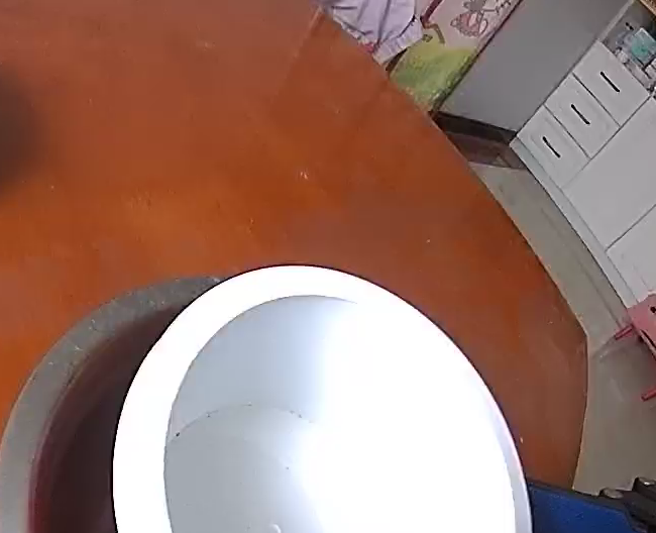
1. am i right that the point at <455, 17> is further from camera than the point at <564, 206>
No.
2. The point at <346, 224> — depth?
31cm.
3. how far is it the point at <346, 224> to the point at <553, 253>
257cm.
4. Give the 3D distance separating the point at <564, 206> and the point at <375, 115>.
291cm.
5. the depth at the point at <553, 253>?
268cm.
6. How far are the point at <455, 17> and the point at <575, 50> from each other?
100cm.
